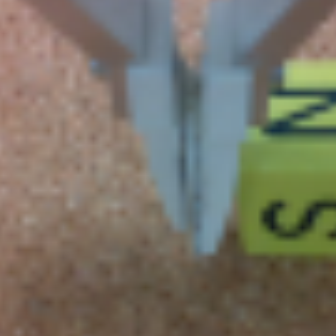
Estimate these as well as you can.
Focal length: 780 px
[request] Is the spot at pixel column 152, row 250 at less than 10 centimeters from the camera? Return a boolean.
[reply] False
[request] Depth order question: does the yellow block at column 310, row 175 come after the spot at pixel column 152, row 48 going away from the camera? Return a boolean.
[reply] True
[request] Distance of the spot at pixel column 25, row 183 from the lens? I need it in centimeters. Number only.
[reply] 22
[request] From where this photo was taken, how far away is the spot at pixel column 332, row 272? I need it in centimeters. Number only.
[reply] 18
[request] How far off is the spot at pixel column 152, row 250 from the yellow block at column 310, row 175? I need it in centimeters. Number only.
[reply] 5
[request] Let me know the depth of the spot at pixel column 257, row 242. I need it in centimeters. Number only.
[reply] 19
